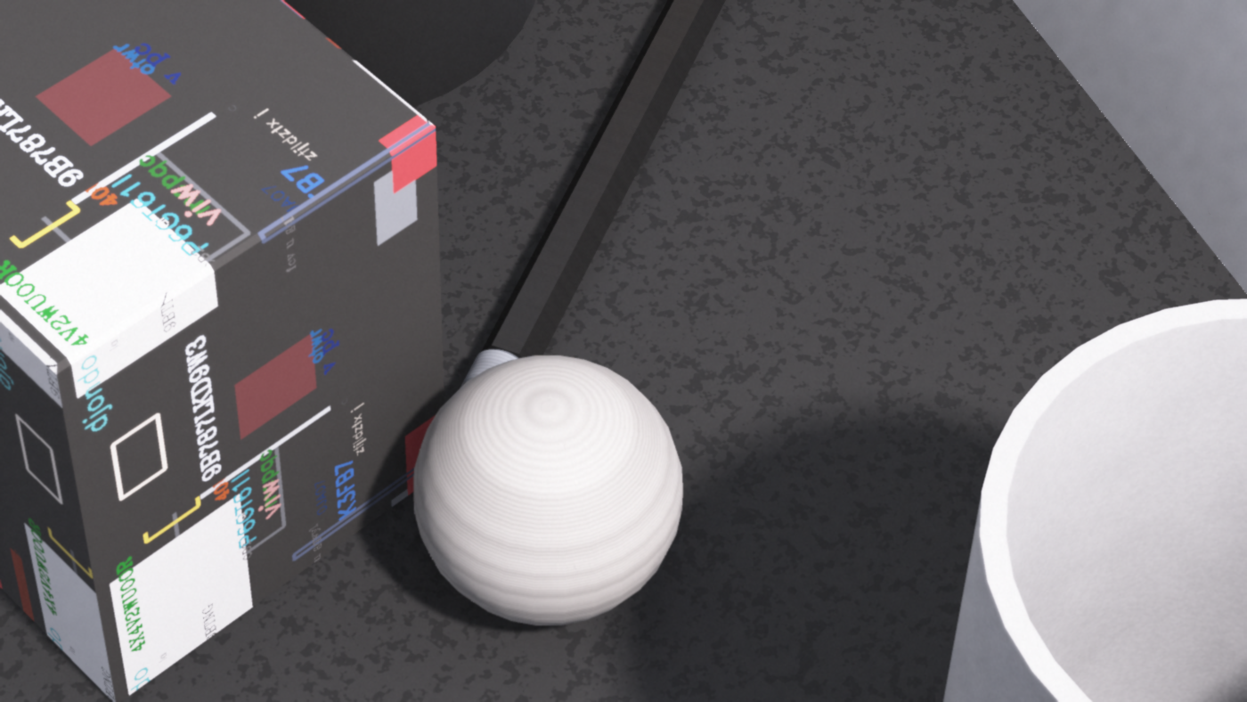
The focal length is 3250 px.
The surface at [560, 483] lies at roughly 460 millimeters from the camera.
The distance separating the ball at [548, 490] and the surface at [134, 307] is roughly 70 millimeters.
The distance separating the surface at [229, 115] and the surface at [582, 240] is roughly 95 millimeters.
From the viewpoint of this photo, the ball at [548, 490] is 460 millimeters away.
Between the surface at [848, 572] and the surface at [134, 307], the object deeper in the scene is the surface at [848, 572].
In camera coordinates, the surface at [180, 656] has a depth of 482 millimeters.
